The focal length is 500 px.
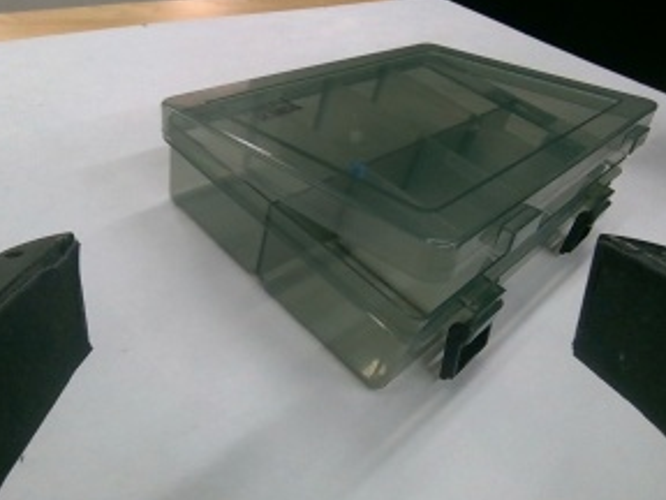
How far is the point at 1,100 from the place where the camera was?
248mm

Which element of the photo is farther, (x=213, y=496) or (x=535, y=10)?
(x=535, y=10)

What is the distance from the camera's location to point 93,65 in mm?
299

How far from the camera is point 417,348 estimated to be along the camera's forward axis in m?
0.171

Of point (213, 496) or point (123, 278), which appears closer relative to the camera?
point (213, 496)

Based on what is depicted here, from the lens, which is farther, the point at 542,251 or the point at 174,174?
the point at 542,251

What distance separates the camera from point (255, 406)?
0.161 metres

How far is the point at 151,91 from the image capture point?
29.2 centimetres

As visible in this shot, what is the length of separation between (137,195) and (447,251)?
14.5 centimetres

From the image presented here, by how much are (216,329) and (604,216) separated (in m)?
0.245

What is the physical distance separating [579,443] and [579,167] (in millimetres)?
100

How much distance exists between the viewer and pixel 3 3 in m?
1.568

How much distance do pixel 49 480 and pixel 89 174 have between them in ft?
0.463

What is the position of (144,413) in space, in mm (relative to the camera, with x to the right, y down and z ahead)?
(-58, 50, 149)

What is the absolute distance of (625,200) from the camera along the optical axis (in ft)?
1.090

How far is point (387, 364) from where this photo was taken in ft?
0.548

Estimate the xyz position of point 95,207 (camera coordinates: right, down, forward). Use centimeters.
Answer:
(-10.3, -1.9, 20.8)
